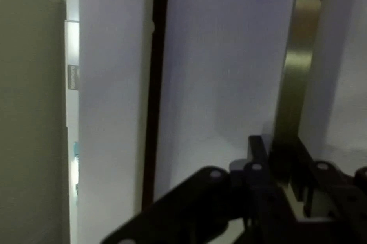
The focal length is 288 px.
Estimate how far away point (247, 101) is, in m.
0.165
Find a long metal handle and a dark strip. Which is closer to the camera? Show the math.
Long metal handle: at (298, 70), depth ≈ 14.1 cm
Dark strip: at (157, 89), depth ≈ 16.6 cm
Comparison: 14.1 < 16.6
Closer to the camera: long metal handle
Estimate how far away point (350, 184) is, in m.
0.122
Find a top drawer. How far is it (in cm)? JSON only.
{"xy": [218, 78], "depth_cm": 16.4}
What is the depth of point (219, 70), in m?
0.163
